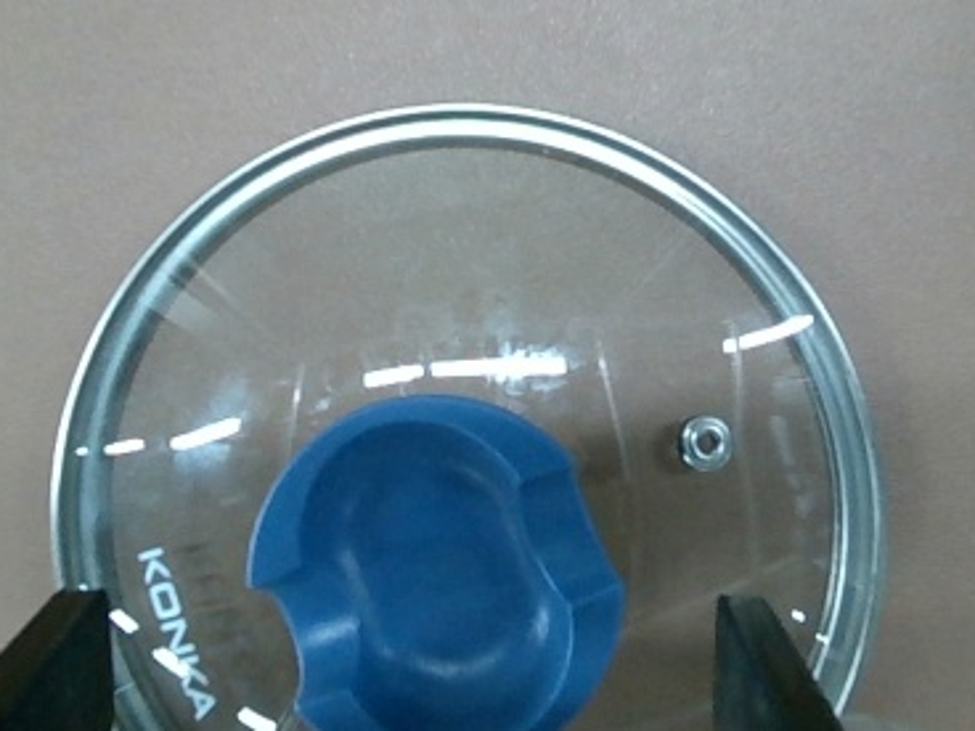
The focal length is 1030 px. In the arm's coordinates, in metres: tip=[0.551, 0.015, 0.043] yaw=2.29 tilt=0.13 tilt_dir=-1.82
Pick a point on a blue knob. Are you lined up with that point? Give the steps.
Blue knob: at (430, 557)
Where the gripper would land: (418, 614)
Offset right in the image ≈ 0.002 m
Offset up in the image ≈ 0.009 m
Image right, in the arm's axes = (cos(yaw), sin(yaw)) = (cos(2.29), sin(2.29)) = (-0.659, 0.752)
Image up, in the arm's axes = (-sin(yaw), cos(yaw)) = (-0.752, -0.659)
Move = offset right · image right + offset up · image up = 0.002 · (-0.659, 0.752) + 0.009 · (-0.752, -0.659) = (-0.008, -0.004) m
Goal = tip + move = (0.551, 0.015) + (-0.008, -0.004) = (0.543, 0.011) m
Distance to move = √((-0.008)² + (-0.004)²) = 0.009 m
Lined up (within 0.02 m)? 0.009 < 0.02, so yes
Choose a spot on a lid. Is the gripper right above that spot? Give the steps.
Lid: at (435, 308)
Where the gripper would land: (418, 614)
Offset right in the image ≈ -0.003 m
Offset up in the image ≈ 0.045 m
Image right, in the arm's axes = (cos(yaw), sin(yaw)) = (cos(2.29), sin(2.29)) = (-0.659, 0.752)
Image up, in the arm's axes = (-sin(yaw), cos(yaw)) = (-0.752, -0.659)
Move = offset right · image right + offset up · image up = -0.003 · (-0.659, 0.752) + 0.045 · (-0.752, -0.659) = (-0.032, -0.032) m
Goal = tip + move = (0.551, 0.015) + (-0.032, -0.032) = (0.519, -0.017) m
Distance to move = √((-0.032)² + (-0.032)²) = 0.045 m
Lined up (within 0.02 m)? 0.045 ≥ 0.02, so no
